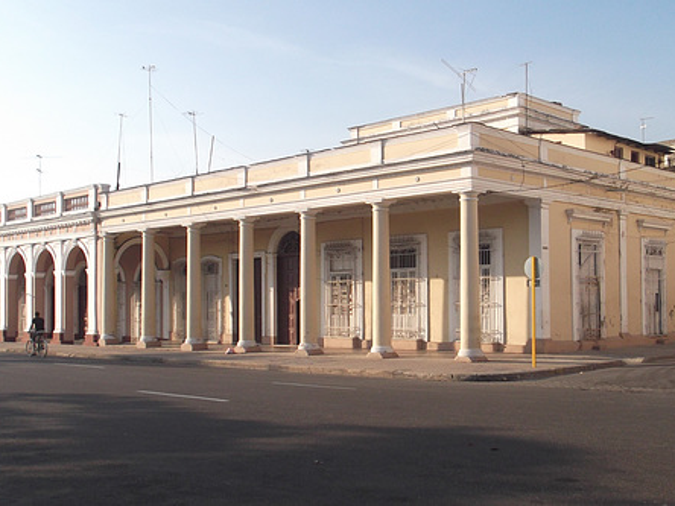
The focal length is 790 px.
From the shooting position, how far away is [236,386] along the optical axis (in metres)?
14.2

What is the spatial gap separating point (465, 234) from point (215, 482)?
13.6 meters

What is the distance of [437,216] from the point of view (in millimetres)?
23499

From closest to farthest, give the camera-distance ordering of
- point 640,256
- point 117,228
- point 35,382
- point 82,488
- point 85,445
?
1. point 82,488
2. point 85,445
3. point 35,382
4. point 640,256
5. point 117,228

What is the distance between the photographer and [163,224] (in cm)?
2857

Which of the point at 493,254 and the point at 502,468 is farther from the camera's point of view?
the point at 493,254

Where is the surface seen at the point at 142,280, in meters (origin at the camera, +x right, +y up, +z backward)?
(-7.97, -1.12, -32.17)

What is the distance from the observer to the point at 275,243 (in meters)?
28.6

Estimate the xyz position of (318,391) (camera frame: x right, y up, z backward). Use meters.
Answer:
(-0.32, -2.34, -13.29)

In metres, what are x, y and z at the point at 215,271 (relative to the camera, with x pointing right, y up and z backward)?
(-4.88, -0.73, -31.40)

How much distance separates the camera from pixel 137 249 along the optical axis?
34.5 meters

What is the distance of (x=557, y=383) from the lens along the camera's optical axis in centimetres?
1533

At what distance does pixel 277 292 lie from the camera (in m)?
28.7

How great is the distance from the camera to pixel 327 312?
26.6 meters

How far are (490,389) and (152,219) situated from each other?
18243 mm

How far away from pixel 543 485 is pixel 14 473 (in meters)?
4.58

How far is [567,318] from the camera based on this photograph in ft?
70.3

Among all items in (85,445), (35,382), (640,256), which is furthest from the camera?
(640,256)

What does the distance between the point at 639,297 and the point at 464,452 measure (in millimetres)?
18647

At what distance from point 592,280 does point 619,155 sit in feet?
20.7

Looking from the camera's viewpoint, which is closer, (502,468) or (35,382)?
(502,468)

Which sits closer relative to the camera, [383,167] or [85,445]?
[85,445]

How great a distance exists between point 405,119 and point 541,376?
1820cm
